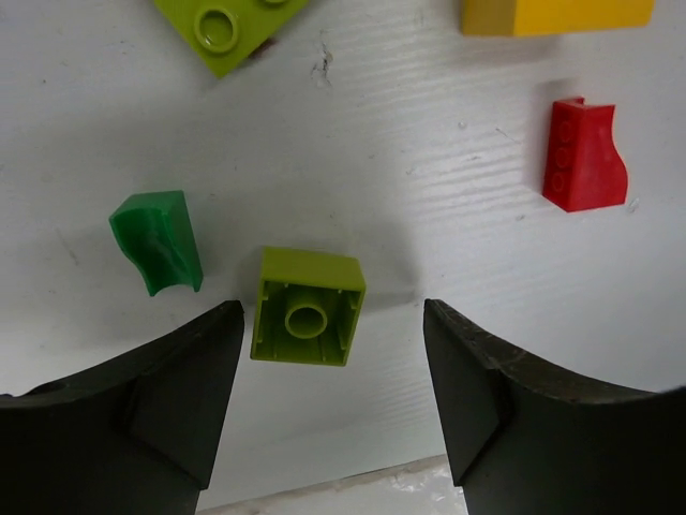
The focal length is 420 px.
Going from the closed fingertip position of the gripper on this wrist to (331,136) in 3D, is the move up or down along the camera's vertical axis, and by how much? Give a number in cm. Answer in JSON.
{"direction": "up", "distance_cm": 5.5}

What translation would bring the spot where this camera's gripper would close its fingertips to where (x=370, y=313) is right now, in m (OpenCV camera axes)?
(0.015, 0.003, 0.011)

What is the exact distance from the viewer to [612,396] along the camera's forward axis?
6.4 cm

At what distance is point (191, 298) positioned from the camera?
14.8 cm

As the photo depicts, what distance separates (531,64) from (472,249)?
62 millimetres

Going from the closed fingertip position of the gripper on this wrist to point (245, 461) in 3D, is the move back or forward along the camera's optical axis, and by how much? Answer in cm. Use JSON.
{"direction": "forward", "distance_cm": 4.3}

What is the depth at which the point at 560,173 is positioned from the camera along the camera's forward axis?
5.29 inches

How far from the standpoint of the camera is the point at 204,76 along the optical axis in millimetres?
115

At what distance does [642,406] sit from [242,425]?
167mm

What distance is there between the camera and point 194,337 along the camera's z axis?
0.345 feet

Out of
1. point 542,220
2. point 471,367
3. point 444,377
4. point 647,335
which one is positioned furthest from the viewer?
point 647,335

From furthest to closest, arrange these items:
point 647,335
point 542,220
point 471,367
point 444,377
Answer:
point 647,335, point 542,220, point 444,377, point 471,367

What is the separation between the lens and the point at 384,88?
0.401ft

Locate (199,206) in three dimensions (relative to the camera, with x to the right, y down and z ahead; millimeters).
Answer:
(-46, -18, 132)

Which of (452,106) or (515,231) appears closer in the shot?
(452,106)

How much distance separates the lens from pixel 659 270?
16.8cm

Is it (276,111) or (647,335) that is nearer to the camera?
(276,111)

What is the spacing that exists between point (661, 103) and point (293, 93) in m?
0.119

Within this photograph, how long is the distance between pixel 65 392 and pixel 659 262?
0.653 ft

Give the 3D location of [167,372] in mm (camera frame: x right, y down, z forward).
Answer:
(-38, 23, 88)

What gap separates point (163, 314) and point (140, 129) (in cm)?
6.5

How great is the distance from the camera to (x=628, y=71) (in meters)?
0.129

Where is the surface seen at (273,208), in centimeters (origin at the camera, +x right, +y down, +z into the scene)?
(-2.3, -1.8, 13.6)

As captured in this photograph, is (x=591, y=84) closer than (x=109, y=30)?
No

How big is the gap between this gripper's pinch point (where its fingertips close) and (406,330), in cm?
3.6

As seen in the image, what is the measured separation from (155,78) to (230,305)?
70 millimetres

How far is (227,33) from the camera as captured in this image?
94 mm
